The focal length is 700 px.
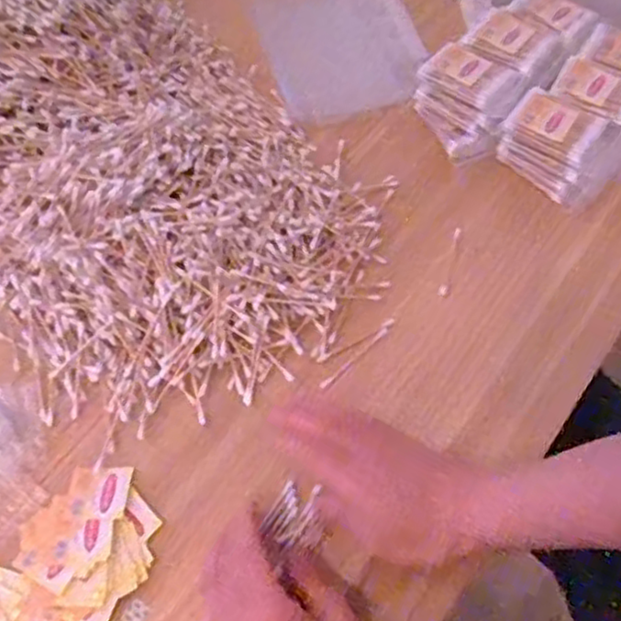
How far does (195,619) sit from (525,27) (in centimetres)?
58.6

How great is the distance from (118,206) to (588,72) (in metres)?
0.437

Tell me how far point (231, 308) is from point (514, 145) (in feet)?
0.960

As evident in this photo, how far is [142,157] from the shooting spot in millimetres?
592

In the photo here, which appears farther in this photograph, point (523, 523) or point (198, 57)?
point (198, 57)

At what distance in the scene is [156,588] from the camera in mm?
474

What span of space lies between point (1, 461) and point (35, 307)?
0.398 feet

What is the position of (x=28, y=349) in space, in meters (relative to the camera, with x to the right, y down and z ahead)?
(-0.221, 0.031, 0.555)

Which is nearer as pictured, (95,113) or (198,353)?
(198,353)

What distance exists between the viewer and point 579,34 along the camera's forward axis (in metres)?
0.647

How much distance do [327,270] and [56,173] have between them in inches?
9.46

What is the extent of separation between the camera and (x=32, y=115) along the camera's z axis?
2.096 feet

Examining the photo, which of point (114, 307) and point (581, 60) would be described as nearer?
point (114, 307)

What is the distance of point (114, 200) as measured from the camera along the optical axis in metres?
0.558

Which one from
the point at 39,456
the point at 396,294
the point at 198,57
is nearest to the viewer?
the point at 39,456

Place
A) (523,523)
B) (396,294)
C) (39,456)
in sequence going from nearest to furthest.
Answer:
(523,523) → (39,456) → (396,294)

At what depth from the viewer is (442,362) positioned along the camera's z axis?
21.88 inches

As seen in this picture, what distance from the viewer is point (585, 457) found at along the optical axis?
0.409 m

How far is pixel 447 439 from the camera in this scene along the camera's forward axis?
1.682ft

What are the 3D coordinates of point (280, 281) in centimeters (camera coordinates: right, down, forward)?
(-2.4, -2.4, 56.6)

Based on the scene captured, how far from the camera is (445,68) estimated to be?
0.631 m

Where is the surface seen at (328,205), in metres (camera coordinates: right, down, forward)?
(0.016, -0.094, 0.614)

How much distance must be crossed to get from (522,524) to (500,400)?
0.136m
